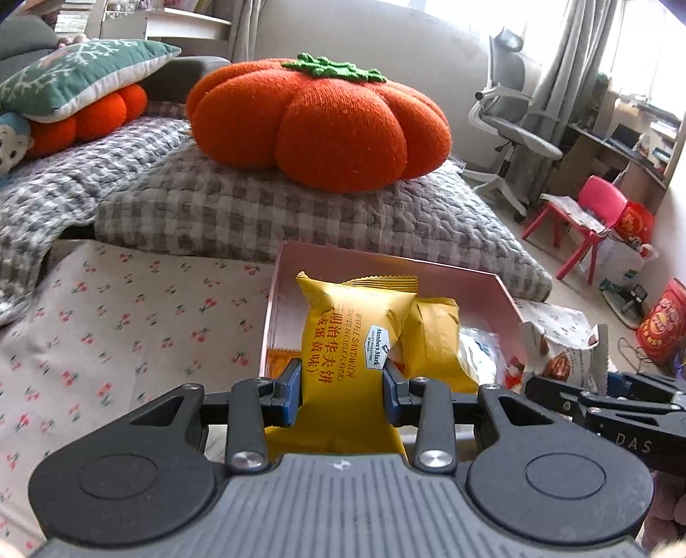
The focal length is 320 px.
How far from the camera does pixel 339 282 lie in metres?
0.33

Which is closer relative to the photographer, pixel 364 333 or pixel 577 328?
pixel 364 333

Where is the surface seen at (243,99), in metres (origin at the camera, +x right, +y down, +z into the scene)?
(-0.102, -0.202, 0.280)

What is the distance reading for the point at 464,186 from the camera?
51.1 cm

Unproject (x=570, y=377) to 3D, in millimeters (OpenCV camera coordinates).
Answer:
(146, 55, 158)

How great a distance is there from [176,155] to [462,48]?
2105 mm

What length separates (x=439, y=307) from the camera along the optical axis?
284 mm

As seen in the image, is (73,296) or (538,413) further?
(73,296)

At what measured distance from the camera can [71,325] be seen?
0.728ft

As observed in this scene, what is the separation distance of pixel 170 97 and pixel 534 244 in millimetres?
1648

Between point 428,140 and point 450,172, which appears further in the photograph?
point 450,172

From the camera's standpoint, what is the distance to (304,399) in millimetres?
130

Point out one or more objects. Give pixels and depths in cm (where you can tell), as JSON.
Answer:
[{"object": "yellow pack", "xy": [352, 344], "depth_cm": 14.2}, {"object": "pink box", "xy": [386, 268]}]

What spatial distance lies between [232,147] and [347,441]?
0.30m

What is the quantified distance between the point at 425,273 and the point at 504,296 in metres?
0.10

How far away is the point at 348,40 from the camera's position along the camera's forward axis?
153.3 cm

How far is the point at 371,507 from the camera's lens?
47mm

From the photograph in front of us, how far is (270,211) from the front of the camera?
1.088 feet
